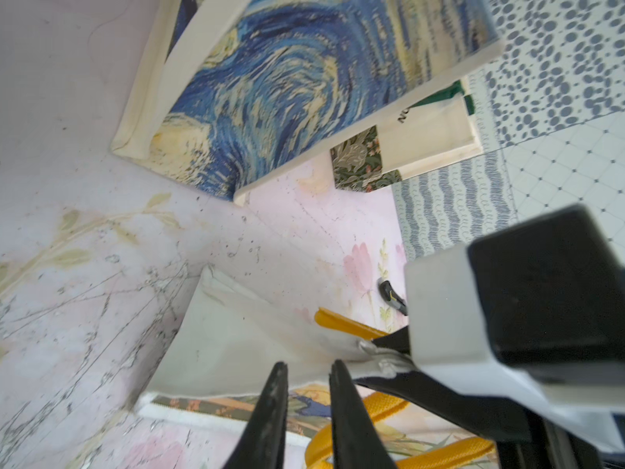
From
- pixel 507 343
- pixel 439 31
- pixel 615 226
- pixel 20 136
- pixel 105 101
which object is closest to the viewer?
pixel 507 343

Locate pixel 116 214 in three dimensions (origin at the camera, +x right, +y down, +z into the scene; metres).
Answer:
(-0.187, -0.018, 0.248)

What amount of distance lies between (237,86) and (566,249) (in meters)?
0.234

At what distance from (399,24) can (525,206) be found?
0.641m

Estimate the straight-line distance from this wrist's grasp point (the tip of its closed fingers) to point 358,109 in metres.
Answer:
0.190

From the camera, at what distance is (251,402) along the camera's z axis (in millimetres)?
315

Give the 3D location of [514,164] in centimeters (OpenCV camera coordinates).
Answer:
(48.3, -15.7, 63.0)

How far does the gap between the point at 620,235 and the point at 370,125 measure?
665mm

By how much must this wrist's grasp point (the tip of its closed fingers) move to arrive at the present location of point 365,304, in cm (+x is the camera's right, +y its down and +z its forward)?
(11.0, 8.7, 45.3)

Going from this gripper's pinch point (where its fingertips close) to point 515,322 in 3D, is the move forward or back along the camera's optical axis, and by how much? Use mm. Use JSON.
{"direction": "back", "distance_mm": 41}

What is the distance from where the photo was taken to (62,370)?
207 millimetres

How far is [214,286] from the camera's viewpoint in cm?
30.9

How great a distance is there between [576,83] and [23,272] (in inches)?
35.58

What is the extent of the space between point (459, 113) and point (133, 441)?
545mm

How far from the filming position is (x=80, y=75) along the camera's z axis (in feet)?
0.793

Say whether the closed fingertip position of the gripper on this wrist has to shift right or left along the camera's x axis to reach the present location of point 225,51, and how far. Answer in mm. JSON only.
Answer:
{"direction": "left", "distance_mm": 57}

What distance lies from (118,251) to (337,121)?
0.757ft

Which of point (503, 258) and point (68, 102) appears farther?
point (68, 102)

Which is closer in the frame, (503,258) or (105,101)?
(503,258)

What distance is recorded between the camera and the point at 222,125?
276 mm

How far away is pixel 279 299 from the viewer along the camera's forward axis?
1.252ft

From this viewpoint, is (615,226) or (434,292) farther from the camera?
(615,226)

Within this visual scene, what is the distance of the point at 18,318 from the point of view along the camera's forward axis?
0.193 metres

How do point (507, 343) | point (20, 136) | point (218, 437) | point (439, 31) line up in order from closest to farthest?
point (507, 343) < point (439, 31) < point (20, 136) < point (218, 437)

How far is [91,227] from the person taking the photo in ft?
0.762

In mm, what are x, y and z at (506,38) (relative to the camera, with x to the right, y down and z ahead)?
(455, -431, 609)

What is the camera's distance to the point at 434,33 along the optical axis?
6.59 inches
